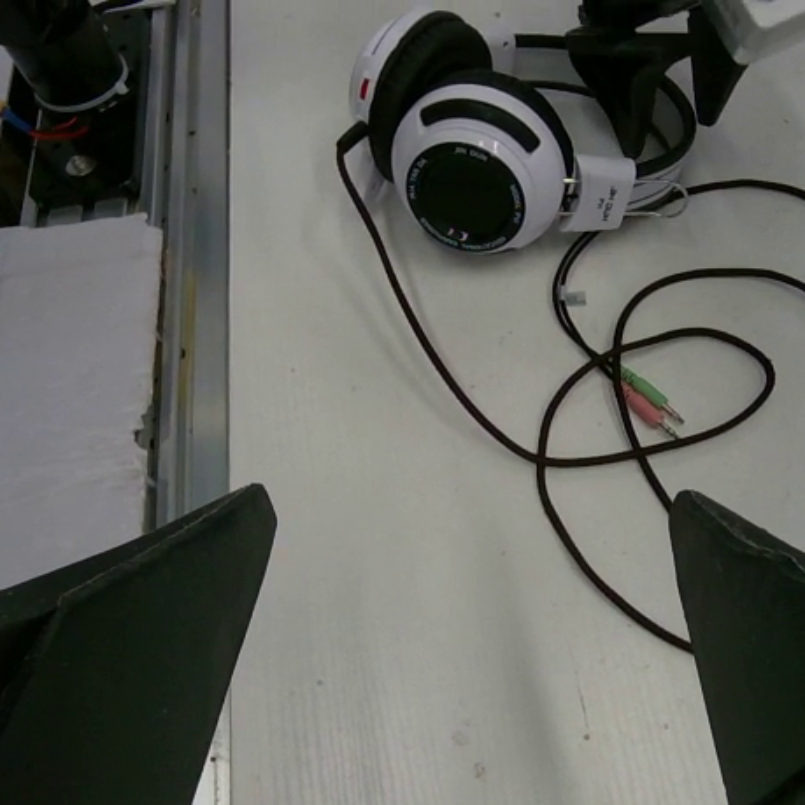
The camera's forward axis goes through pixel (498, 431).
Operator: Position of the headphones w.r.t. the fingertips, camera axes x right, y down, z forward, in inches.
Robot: (-0.2, -6.2, 7.7)
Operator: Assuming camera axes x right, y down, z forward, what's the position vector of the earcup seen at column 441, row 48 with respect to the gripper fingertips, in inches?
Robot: (-1.0, -8.9, 8.8)
